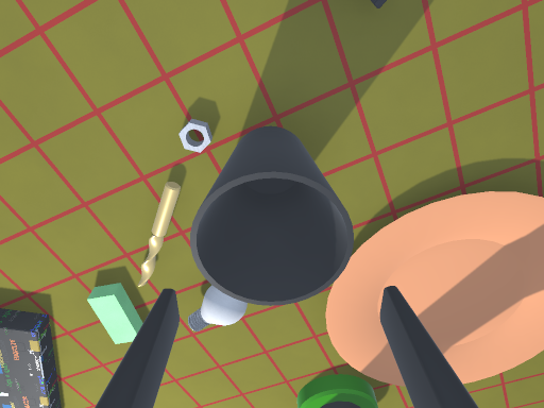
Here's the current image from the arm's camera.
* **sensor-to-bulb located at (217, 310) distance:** 28.6 cm
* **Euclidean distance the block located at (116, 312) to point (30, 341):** 8.8 cm
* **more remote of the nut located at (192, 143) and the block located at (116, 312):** The block
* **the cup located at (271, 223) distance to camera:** 24.1 cm
